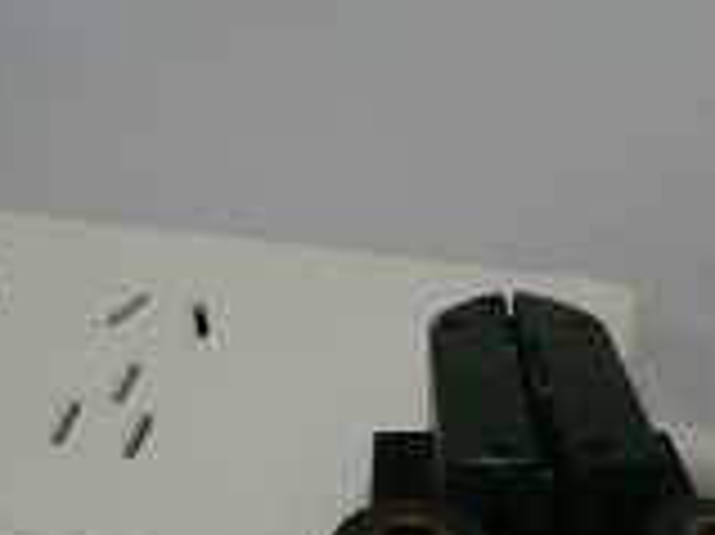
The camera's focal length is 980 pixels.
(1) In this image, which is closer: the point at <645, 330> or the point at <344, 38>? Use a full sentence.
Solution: Looking at the point at <645, 330> and the point at <344, 38>, what sits nearer the lens is the point at <645, 330>.
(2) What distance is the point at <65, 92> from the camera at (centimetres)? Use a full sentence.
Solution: The camera is separated from the point at <65, 92> by 26.1 centimeters.
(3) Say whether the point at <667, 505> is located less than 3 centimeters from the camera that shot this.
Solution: No
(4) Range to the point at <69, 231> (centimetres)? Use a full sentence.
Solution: The photo places the point at <69, 231> at a depth of 18.5 centimeters.
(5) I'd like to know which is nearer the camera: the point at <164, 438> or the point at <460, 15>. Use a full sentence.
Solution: In this photo, of the point at <164, 438> and the point at <460, 15>, the one closer to the camera is the point at <164, 438>.
